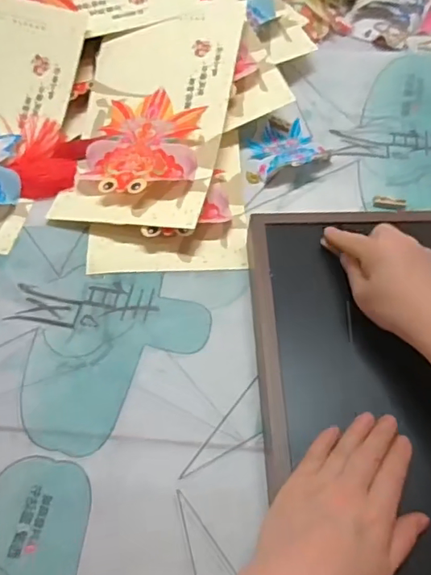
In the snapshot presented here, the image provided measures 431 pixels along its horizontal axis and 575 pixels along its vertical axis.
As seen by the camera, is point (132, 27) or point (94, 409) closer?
point (94, 409)

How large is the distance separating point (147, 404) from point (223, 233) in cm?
21.1

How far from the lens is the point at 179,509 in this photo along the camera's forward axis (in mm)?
398

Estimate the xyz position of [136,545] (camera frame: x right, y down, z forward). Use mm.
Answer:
(-63, 206, 383)

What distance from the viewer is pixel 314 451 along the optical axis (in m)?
0.38

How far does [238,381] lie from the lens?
46.2 centimetres

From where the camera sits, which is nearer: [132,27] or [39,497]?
[39,497]

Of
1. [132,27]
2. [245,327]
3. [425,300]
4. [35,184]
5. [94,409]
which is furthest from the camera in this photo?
[132,27]

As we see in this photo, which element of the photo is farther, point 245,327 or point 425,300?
point 245,327

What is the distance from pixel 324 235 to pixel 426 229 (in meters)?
0.11

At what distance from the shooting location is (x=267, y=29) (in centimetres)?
69.8

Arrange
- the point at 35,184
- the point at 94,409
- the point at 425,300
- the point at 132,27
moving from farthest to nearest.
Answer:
the point at 132,27 → the point at 35,184 → the point at 94,409 → the point at 425,300

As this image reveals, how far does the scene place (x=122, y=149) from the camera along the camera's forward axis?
1.890ft

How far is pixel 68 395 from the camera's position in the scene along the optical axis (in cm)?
44.6

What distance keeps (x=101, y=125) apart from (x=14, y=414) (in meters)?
0.36

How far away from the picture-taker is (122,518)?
392 millimetres

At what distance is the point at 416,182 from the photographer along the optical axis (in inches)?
24.19

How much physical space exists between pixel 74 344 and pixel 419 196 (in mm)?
417

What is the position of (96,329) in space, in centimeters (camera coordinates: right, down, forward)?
(-11.8, 4.3, 48.8)

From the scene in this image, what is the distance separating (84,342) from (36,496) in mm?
147

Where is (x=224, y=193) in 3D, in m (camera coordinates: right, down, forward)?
(0.009, -0.105, 0.587)

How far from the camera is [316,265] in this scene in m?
0.49

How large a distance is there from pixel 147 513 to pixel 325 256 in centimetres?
28.3
